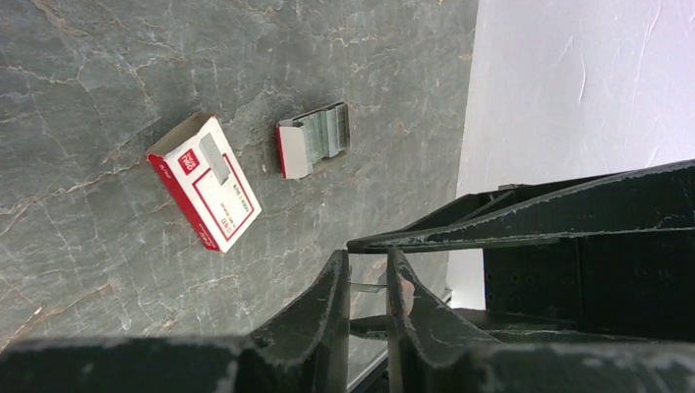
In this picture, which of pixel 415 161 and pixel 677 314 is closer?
pixel 677 314

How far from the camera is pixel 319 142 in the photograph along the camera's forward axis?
0.317 metres

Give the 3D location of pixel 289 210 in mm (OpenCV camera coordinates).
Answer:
(-42, 11, 313)

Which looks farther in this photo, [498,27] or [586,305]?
[498,27]

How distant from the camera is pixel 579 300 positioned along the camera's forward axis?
0.164 metres

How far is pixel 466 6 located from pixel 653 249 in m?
0.541

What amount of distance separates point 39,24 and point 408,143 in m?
0.368

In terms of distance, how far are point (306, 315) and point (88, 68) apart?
0.156m

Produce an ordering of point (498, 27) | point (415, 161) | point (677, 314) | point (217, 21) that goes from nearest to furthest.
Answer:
point (677, 314) < point (217, 21) < point (415, 161) < point (498, 27)

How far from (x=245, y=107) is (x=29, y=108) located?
112mm

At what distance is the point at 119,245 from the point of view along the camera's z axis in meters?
0.204

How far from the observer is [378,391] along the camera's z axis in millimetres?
474

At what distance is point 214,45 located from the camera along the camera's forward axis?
235 millimetres

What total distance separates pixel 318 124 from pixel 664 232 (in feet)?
0.750

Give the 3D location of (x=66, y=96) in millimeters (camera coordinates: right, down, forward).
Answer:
(-112, -40, 176)

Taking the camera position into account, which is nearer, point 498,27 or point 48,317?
point 48,317

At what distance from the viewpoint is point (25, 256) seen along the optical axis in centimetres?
17.2

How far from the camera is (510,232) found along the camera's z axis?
0.148 m

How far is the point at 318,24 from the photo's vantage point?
0.311 metres

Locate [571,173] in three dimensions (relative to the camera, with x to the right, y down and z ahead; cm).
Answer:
(34.6, -3.6, 63.5)

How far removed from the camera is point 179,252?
0.234 metres

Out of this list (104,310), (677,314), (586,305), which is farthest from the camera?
(104,310)

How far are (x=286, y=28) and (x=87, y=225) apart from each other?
0.169 meters
